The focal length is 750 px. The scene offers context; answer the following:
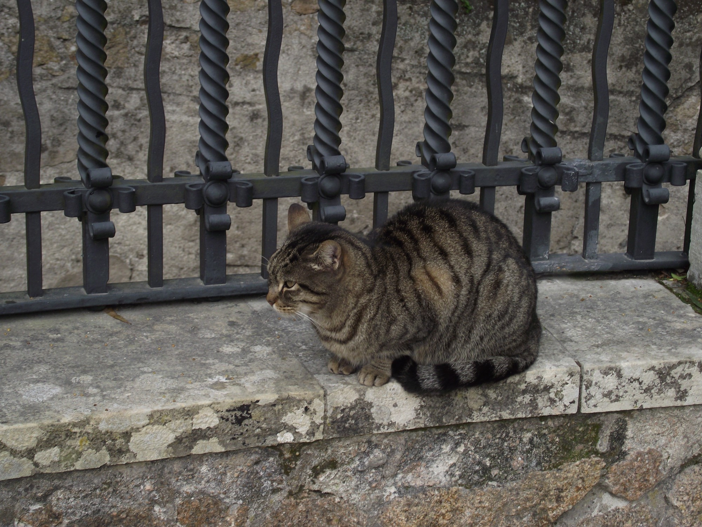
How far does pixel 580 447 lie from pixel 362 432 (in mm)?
786

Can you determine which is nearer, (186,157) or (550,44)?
(550,44)

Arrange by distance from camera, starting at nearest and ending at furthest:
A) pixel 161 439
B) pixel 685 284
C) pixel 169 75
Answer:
pixel 161 439, pixel 685 284, pixel 169 75

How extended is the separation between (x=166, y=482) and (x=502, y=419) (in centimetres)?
108

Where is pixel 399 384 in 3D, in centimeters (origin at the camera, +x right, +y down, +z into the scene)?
(15, 38, 237)

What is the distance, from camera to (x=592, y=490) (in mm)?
2629

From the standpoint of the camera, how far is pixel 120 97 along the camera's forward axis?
12.4ft

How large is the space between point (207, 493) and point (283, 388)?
0.39 meters

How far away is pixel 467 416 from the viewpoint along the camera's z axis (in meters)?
2.41

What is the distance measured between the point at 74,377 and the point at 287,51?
87.5 inches

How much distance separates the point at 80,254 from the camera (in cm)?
402

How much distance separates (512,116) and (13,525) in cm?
316

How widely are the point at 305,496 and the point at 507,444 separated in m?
0.69

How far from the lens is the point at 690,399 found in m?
2.56

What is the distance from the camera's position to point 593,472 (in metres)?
2.59

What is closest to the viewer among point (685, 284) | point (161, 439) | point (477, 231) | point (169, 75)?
point (161, 439)

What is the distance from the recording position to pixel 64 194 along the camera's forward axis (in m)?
2.57

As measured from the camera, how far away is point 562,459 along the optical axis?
2.55 metres

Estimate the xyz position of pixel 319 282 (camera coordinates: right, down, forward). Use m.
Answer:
(-0.10, 0.06, 2.39)

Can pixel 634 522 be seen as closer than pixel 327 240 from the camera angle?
No

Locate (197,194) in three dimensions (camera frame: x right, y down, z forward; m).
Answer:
(-0.55, -0.25, 2.69)

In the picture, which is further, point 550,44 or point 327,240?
point 550,44

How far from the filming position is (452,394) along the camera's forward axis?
2.39 metres
